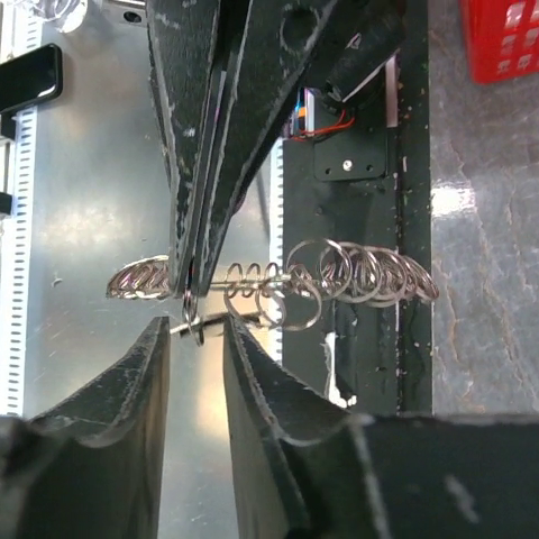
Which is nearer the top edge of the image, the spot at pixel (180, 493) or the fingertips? The fingertips.
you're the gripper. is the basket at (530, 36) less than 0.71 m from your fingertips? Yes.
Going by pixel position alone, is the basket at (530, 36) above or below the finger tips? Above.
